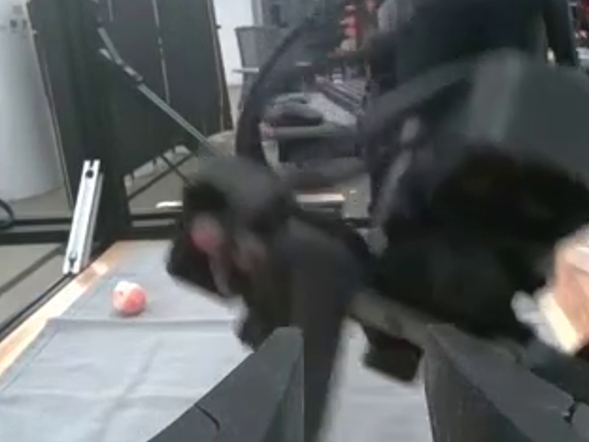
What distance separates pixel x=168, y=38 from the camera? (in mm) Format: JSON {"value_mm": 4484}
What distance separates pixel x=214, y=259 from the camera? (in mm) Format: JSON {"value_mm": 205}
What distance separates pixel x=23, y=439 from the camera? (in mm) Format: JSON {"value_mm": 404}
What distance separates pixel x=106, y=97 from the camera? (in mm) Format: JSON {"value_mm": 751}
